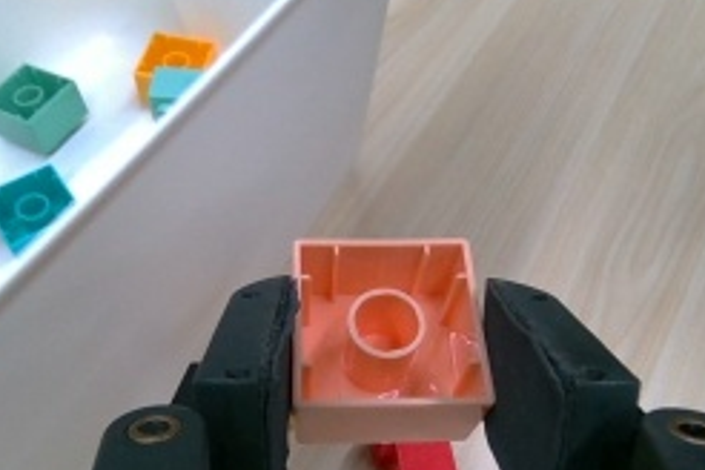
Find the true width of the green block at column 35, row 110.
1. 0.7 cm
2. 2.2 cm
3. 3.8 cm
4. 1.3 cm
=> 3.
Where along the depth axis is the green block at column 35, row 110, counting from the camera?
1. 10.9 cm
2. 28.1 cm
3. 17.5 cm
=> 2.
